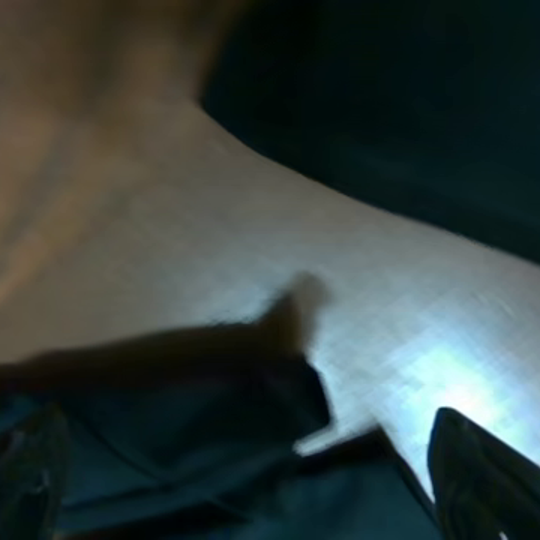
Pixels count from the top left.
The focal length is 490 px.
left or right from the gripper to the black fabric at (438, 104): Right
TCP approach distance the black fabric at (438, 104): 2.3 inches
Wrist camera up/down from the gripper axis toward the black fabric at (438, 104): Up
